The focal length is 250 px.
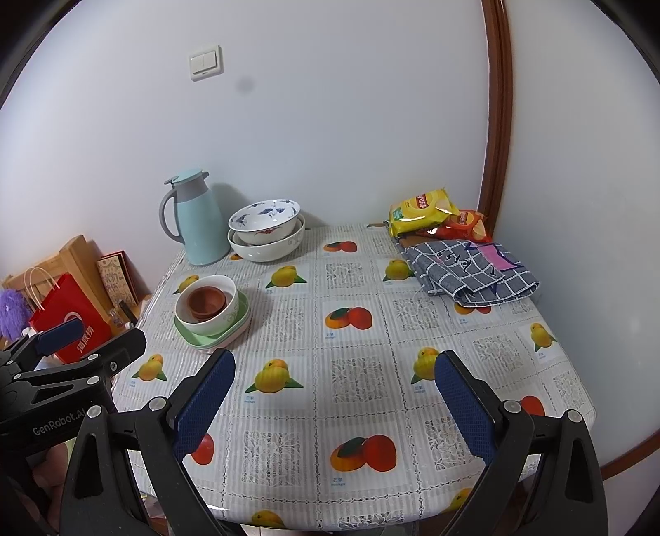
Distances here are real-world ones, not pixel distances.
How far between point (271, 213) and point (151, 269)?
1.714 ft

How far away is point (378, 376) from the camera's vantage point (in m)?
0.357

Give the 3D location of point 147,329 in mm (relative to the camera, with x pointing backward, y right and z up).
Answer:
(-433, -407, -105)

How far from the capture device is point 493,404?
2.76 inches

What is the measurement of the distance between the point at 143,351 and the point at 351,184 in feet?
2.127

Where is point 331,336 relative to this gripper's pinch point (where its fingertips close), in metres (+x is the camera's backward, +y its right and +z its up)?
(-0.292, -0.007, -0.057)

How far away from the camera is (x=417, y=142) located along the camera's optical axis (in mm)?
600

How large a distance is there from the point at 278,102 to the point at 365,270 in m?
0.471

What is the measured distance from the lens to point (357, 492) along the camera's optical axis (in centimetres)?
22.6

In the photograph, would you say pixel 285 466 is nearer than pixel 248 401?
Yes

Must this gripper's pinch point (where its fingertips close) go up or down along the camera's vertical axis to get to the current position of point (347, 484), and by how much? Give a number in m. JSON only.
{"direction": "down", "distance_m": 0.210}

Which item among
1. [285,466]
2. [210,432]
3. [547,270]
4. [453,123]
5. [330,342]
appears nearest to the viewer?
[285,466]

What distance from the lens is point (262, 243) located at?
1.829ft

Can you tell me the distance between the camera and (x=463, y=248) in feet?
1.698

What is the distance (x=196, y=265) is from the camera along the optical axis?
1.988 ft

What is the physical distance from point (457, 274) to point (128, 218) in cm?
96.8

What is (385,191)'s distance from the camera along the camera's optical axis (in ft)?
2.255

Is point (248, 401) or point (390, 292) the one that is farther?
point (390, 292)

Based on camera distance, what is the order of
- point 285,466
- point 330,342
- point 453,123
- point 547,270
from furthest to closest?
point 453,123 > point 547,270 > point 330,342 > point 285,466

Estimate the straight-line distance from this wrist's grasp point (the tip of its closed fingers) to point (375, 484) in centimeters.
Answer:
23.8

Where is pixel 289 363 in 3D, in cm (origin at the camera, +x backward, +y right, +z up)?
(-38.2, -7.1, -12.9)

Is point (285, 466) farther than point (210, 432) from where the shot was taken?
No

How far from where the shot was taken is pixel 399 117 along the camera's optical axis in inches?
21.84

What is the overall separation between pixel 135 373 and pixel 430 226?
2.416 feet

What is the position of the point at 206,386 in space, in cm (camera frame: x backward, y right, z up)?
(-8.5, -5.1, -4.1)

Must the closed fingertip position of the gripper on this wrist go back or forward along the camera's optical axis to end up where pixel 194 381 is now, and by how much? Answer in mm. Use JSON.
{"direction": "back", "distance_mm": 46}

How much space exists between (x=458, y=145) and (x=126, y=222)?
1088 millimetres
